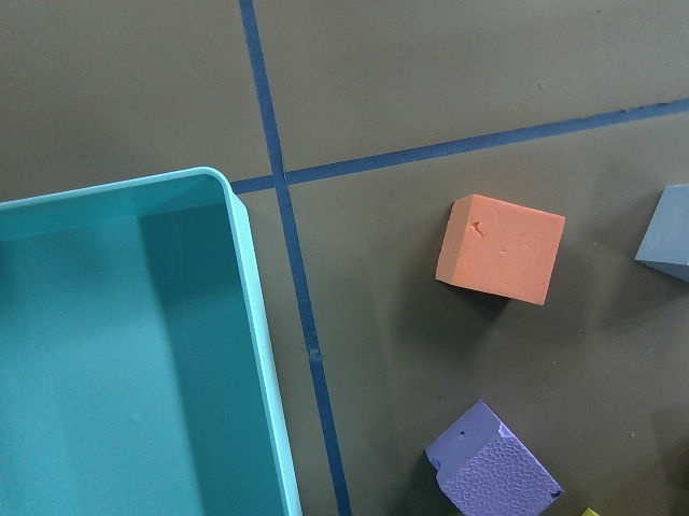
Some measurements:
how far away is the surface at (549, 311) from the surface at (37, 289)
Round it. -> 39 cm.
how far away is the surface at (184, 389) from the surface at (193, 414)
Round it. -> 2 cm.
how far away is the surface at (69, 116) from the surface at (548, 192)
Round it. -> 36 cm.
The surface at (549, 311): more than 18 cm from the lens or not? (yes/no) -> Yes.
